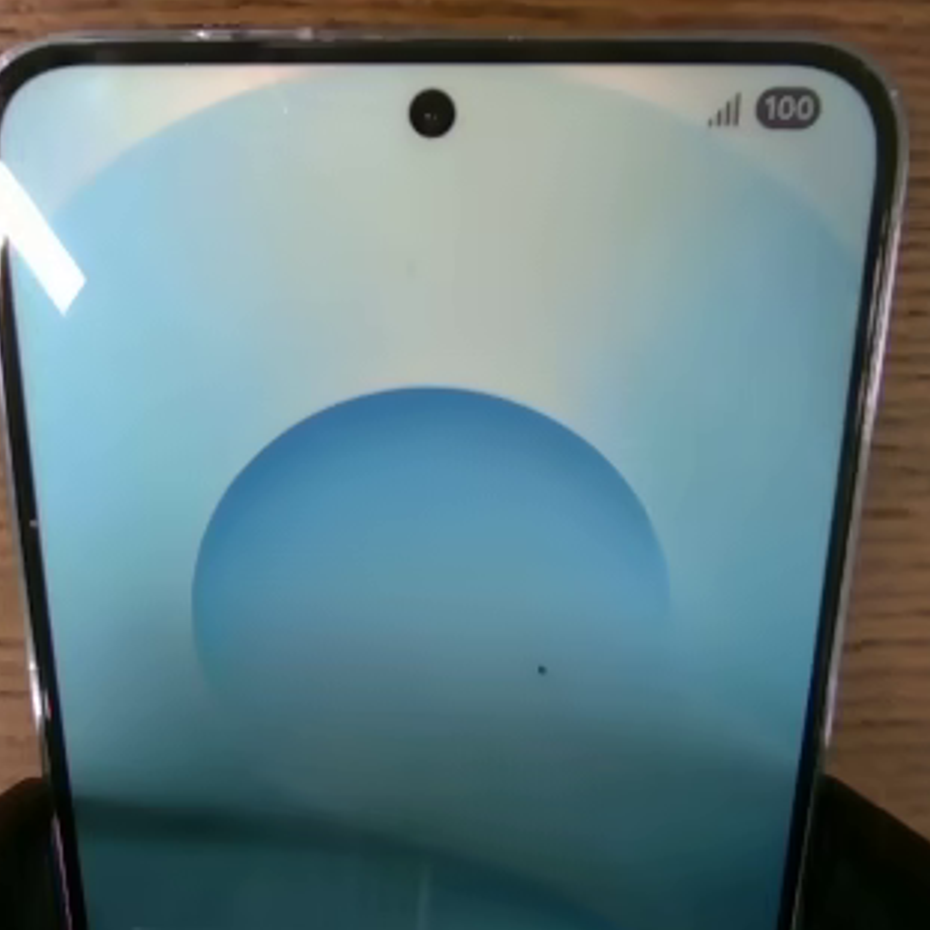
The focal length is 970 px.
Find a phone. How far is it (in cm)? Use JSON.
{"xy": [441, 291], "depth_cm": 7.7}
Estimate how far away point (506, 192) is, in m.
0.075
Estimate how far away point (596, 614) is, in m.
0.083
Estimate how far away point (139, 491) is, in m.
0.081
